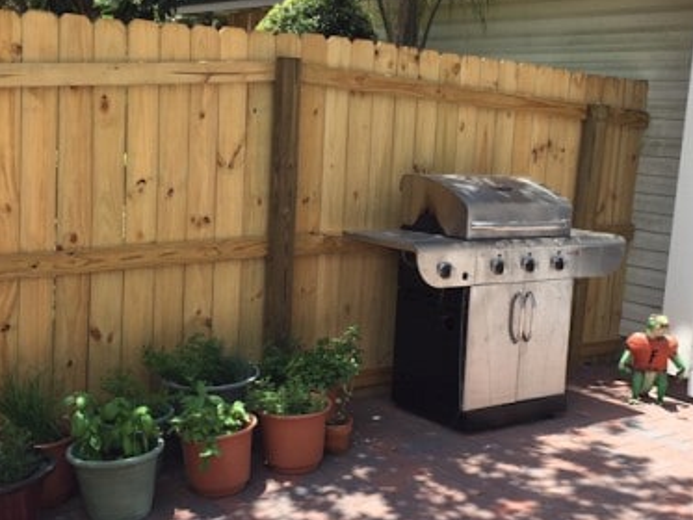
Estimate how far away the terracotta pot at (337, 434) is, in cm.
483.6
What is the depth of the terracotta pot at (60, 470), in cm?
405.5
